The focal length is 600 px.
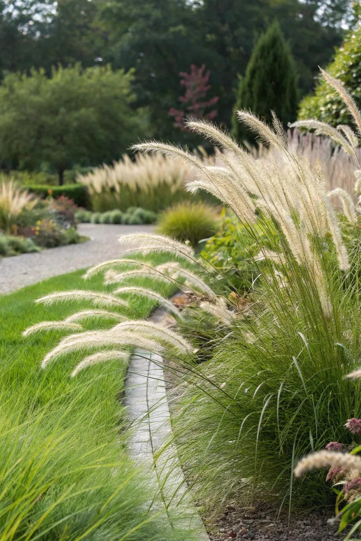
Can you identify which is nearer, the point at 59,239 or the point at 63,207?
the point at 59,239

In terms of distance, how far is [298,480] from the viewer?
211 centimetres

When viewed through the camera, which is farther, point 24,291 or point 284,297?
point 24,291

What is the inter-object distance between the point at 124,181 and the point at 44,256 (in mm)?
6589

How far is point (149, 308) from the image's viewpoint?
4.78m

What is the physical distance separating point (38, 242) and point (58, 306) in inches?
261

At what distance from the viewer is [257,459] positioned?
210cm

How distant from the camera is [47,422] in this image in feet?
7.24

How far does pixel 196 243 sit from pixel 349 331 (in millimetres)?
6668

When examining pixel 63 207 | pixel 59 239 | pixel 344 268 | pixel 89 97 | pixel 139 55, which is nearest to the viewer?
pixel 344 268

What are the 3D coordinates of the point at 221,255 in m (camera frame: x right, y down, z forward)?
(0.35, -0.13, 5.05)

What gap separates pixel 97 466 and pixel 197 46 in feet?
111

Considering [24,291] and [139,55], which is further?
[139,55]

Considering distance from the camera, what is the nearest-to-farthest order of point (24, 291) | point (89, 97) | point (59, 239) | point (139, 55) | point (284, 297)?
point (284, 297) → point (24, 291) → point (59, 239) → point (89, 97) → point (139, 55)

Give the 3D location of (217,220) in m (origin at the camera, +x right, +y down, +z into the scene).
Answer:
(0.55, -0.75, 8.89)

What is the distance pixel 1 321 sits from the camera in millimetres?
4372

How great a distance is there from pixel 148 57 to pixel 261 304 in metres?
33.1

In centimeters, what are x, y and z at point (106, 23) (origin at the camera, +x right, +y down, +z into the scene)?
(-439, -1468, 3568)

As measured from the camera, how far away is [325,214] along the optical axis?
2009 millimetres

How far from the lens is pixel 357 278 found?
8.01ft

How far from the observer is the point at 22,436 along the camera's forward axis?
1.92 meters

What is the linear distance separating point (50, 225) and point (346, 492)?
1006cm

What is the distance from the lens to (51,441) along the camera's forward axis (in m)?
1.81
